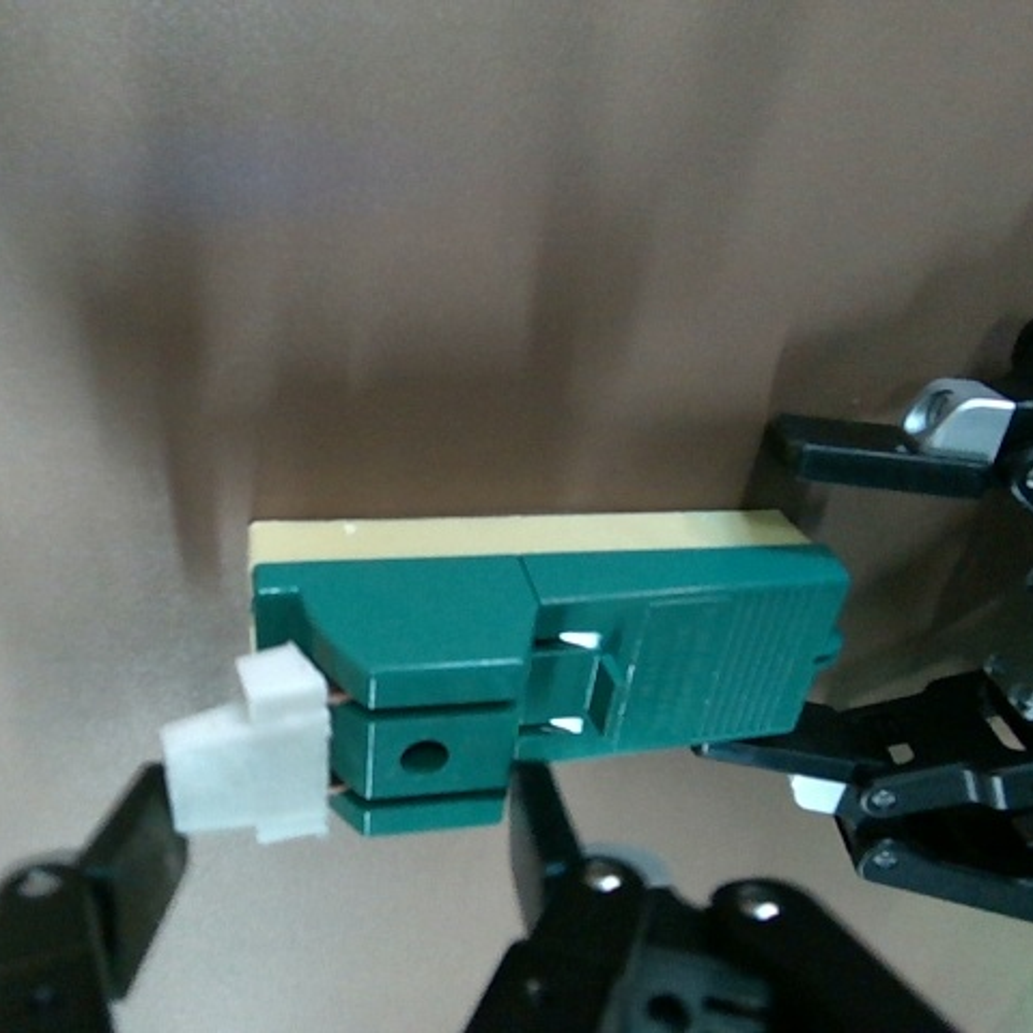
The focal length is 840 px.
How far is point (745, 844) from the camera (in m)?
0.251
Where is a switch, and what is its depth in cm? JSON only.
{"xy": [579, 625], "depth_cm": 15.3}
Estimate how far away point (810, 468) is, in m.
0.165
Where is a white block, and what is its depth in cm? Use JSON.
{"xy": [248, 765], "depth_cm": 13.8}
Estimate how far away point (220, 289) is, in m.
0.146
